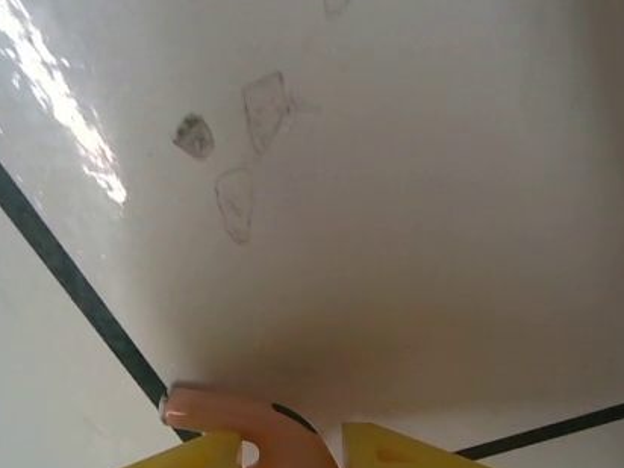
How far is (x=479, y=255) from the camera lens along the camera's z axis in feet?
0.283

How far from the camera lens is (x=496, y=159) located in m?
0.078

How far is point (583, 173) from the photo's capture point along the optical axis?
0.080 meters

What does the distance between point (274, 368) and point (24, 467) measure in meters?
0.052

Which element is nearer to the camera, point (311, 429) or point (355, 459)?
point (355, 459)

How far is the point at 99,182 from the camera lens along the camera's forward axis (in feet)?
0.252

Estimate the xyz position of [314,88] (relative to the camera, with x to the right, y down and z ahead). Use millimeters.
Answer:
(0, -17, 72)

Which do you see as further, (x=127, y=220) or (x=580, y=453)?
(x=580, y=453)

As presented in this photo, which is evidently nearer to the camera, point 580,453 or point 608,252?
point 608,252

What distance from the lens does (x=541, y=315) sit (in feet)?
0.304

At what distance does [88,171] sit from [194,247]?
0.69 inches

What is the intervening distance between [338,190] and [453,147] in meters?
0.016

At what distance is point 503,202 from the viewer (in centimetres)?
8.2

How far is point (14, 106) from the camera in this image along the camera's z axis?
0.233ft

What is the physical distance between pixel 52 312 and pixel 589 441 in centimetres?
9.4

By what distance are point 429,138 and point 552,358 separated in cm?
4.5

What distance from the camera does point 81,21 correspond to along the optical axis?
0.066m

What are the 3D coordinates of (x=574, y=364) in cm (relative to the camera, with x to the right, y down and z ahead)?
(4.2, 2.1, 9.8)

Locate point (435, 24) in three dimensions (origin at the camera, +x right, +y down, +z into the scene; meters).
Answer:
(0.014, -0.024, 0.069)

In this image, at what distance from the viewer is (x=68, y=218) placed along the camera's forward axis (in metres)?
0.079
